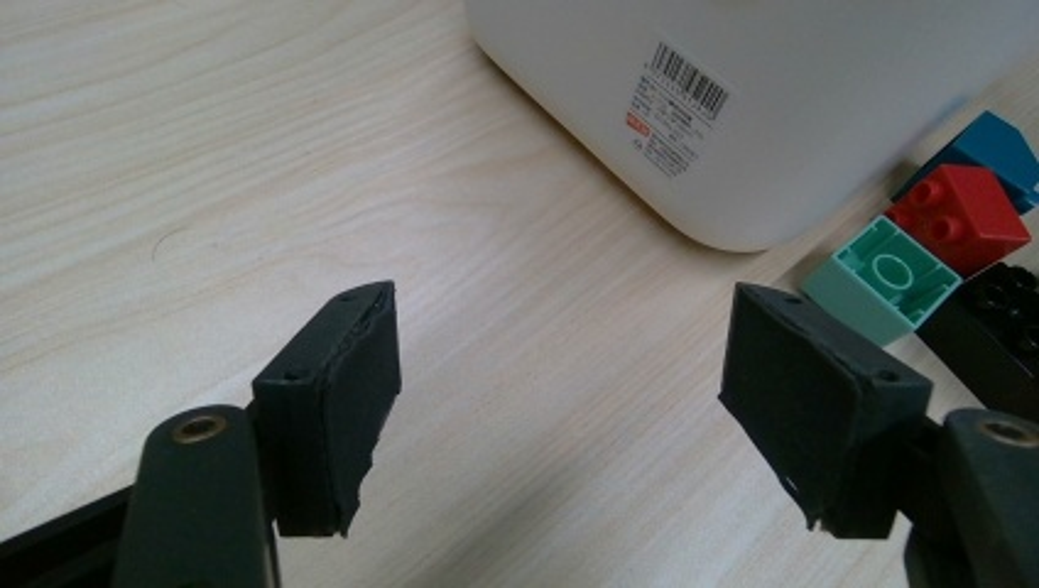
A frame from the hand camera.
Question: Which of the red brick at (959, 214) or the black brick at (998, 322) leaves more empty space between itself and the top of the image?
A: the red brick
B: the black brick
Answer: B

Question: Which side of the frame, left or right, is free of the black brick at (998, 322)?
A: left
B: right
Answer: A

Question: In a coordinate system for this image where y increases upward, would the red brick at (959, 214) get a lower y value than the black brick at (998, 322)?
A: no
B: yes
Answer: A

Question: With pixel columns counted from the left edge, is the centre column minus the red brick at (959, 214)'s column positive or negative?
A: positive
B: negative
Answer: B

